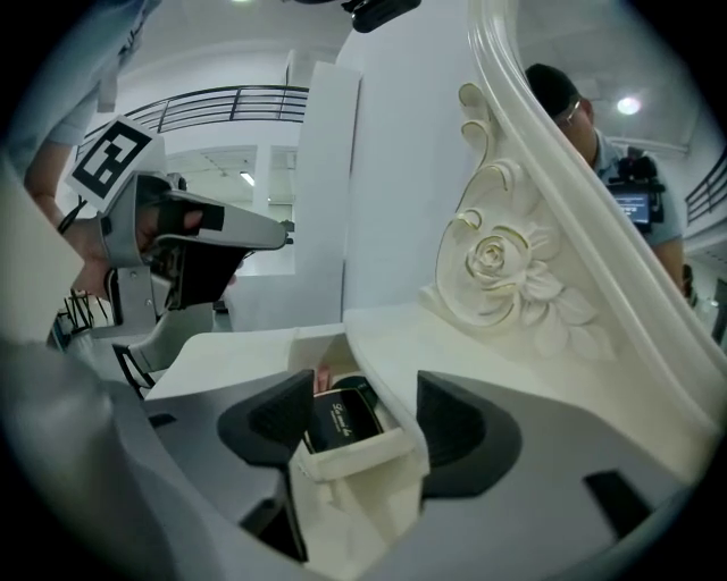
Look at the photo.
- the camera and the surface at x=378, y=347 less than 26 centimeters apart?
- yes
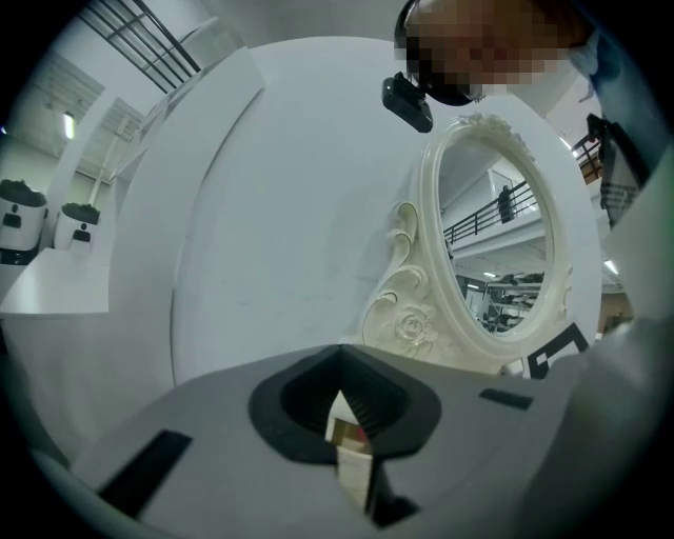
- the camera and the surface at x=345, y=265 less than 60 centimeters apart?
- yes
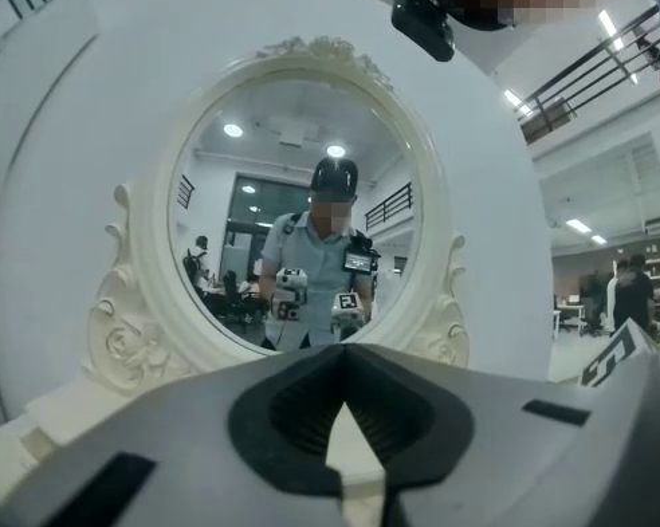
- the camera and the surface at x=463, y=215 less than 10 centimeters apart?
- no
